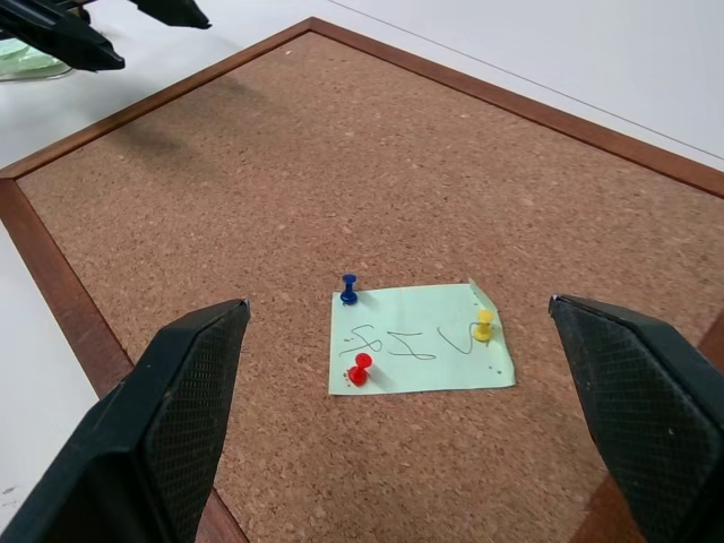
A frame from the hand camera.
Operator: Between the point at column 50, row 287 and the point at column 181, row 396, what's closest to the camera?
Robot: The point at column 181, row 396
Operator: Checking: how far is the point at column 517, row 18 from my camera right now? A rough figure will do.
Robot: 40 centimeters
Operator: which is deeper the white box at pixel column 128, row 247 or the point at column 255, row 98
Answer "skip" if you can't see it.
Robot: skip
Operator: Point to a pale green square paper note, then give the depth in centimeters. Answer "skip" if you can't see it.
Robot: column 419, row 353, 18 centimeters
